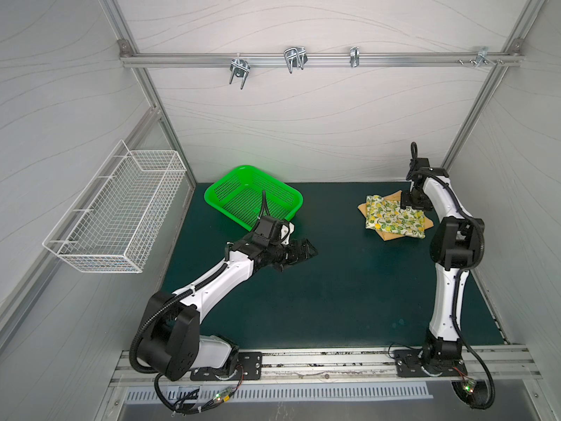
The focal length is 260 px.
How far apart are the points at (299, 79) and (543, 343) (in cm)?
110.0
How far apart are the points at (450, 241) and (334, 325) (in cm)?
45.3
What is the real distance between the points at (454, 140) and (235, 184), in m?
0.98
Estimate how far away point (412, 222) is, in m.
1.06
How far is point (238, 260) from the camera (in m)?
0.58
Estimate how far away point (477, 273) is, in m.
1.00
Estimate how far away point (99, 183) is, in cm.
67.9
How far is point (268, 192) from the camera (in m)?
1.18
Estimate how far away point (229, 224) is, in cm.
99.7
